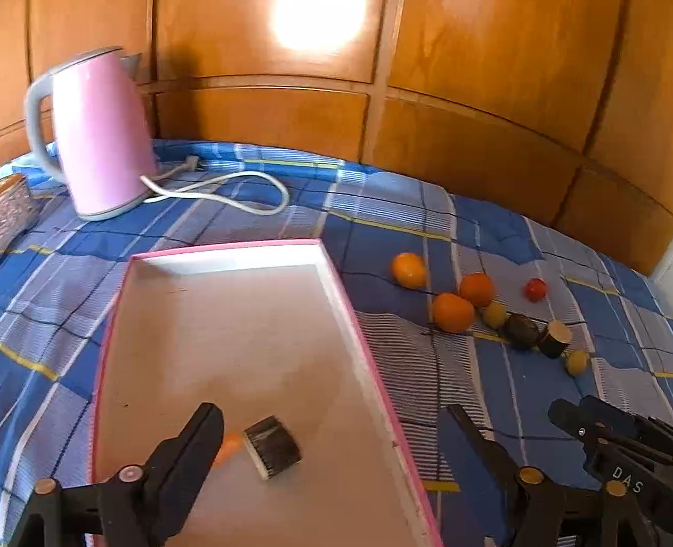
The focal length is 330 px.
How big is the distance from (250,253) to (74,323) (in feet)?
0.62

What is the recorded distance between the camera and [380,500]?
164 millimetres

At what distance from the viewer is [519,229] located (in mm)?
466

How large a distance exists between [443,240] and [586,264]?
290 mm

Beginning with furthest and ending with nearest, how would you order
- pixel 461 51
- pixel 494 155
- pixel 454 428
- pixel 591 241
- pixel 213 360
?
1. pixel 591 241
2. pixel 494 155
3. pixel 461 51
4. pixel 213 360
5. pixel 454 428

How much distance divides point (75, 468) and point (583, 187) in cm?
79.1

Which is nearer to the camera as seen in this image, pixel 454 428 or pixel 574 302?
pixel 454 428

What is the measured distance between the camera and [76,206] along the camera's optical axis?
1.188ft

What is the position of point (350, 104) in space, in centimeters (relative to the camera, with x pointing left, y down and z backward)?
(-2.3, -26.9, -47.0)

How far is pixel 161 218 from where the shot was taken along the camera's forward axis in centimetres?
37.7

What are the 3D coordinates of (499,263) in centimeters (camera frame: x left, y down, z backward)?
(-21.6, -1.8, -39.8)

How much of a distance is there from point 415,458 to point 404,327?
121mm

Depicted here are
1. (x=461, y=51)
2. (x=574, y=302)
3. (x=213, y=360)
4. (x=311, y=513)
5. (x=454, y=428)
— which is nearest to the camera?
(x=454, y=428)

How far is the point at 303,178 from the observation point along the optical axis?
1.586ft

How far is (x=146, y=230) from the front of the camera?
1.162 feet

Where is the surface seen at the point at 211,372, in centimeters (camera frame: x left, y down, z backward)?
(9.2, 7.1, -22.0)

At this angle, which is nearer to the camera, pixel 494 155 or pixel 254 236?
pixel 254 236

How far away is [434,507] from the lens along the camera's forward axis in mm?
163

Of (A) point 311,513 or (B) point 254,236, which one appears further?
(B) point 254,236

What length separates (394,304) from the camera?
1.011ft

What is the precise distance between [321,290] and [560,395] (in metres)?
0.26

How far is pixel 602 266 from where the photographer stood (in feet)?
1.47

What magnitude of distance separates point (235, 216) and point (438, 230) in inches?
10.41
